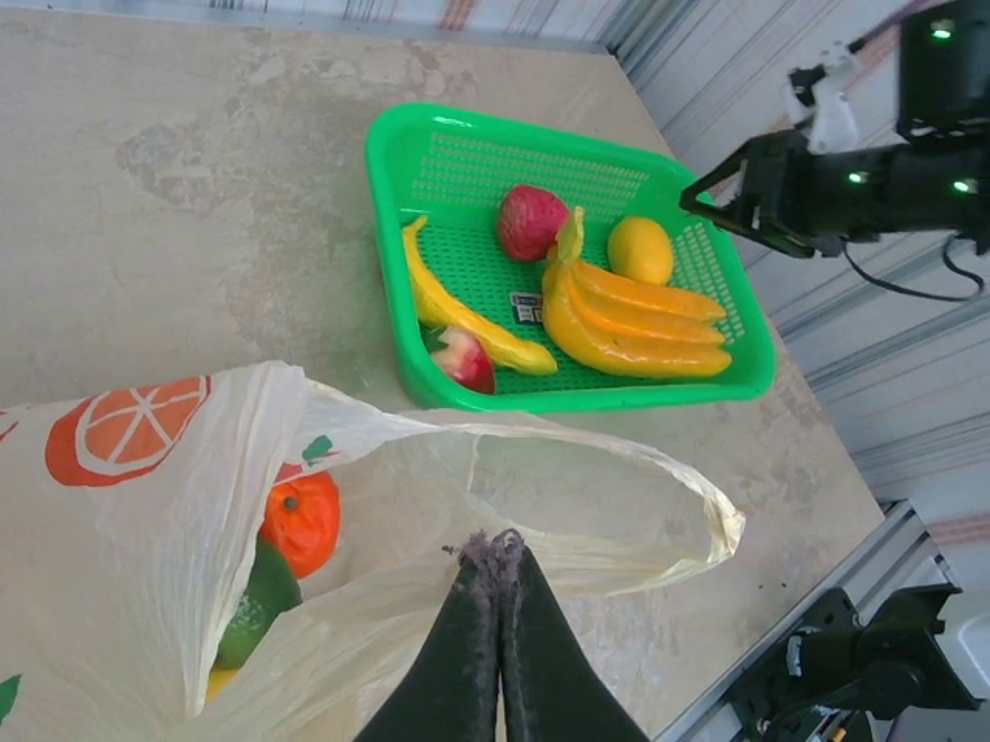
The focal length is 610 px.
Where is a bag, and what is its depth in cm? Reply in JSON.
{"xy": [135, 487], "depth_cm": 19.4}
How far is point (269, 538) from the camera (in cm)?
33.0
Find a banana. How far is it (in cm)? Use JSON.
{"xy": [438, 309], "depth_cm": 47.9}
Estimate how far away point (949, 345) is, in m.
0.669
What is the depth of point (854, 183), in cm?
38.5
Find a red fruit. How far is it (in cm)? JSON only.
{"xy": [531, 217], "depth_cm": 54.4}
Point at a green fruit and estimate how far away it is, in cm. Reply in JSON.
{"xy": [273, 594], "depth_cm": 29.2}
